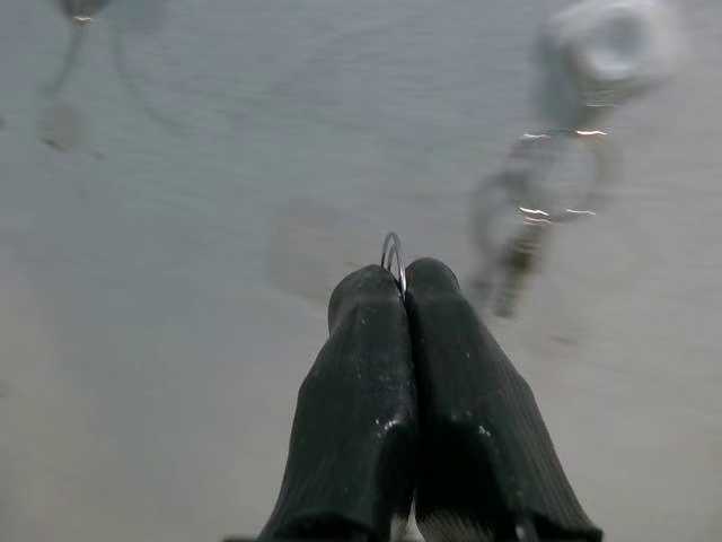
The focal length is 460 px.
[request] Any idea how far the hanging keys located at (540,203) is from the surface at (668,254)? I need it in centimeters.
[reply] Straight line: 6 centimeters.
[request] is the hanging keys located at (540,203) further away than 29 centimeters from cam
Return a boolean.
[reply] False
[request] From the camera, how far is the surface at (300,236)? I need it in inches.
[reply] That's 10 inches.
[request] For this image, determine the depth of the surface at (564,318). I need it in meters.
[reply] I'd say 0.23 meters.
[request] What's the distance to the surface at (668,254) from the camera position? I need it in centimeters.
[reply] Estimated at 21 centimeters.
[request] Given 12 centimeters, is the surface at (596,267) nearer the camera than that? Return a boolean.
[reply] False
